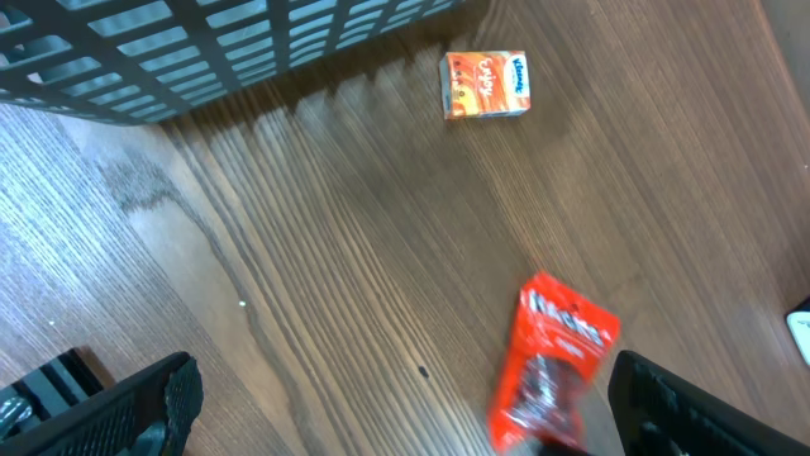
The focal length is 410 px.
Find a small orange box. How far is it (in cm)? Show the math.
Position in the image: (485, 76)
Edge pixels: (442, 86), (528, 82)
Size in the image = sqrt((528 - 442)**2 + (86 - 82)**2) = 86 px
Physical size ~ 7.6 cm
Distance from the camera = focal length * physical size / size in the image = 410 * 7.6 / 86 = 36.2 cm
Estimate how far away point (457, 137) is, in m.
0.371
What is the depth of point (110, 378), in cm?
31.2
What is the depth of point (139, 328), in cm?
31.7
